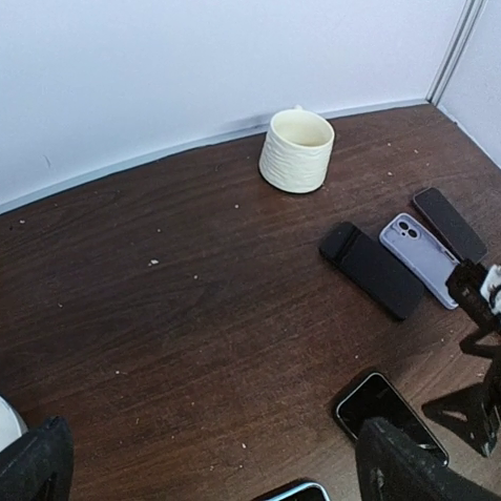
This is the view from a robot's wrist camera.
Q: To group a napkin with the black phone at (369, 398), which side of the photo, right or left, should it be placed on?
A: Right
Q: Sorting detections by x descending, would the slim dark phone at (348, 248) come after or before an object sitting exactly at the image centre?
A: Before
